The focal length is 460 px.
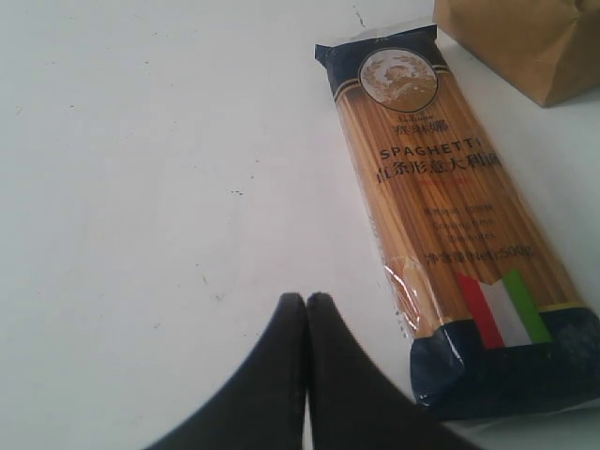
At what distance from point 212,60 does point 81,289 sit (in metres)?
0.25

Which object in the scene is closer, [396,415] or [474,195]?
[396,415]

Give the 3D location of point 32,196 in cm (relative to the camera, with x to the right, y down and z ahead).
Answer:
(-20.3, -0.6, 35.6)

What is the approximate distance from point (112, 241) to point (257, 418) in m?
0.27

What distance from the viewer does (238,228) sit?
11.78 inches

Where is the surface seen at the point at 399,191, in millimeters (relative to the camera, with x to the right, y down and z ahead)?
(50, -6, 229)

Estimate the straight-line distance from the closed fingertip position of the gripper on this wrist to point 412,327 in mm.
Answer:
68

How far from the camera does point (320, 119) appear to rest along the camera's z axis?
36.1cm

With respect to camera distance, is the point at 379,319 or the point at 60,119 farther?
the point at 60,119

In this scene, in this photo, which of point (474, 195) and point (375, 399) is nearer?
point (375, 399)

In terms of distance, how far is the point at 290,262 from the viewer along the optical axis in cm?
27.5

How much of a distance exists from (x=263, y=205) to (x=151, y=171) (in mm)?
102

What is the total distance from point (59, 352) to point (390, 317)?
18.5cm

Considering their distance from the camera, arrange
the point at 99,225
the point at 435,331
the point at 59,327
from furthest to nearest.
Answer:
the point at 99,225, the point at 59,327, the point at 435,331

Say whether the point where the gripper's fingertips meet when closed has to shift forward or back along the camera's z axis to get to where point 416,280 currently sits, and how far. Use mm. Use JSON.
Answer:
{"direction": "forward", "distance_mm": 62}

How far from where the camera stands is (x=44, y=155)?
388 millimetres

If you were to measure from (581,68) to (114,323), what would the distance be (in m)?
0.32

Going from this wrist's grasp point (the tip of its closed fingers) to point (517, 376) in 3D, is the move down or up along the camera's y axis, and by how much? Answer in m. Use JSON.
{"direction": "down", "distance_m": 0.022}

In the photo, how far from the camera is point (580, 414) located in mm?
194

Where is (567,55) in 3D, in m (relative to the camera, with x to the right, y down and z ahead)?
(0.161, -0.089, 0.279)

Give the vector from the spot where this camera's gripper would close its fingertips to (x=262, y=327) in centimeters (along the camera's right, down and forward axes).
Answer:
(-2.1, 3.5, 13.0)

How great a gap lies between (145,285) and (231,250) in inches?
2.17

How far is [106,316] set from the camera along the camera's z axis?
27.3 cm

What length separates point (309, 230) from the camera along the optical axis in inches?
11.37

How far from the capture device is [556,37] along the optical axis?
27.4 centimetres

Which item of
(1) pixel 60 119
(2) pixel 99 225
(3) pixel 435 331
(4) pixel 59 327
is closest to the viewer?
(3) pixel 435 331

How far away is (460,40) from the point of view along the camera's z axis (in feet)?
1.20
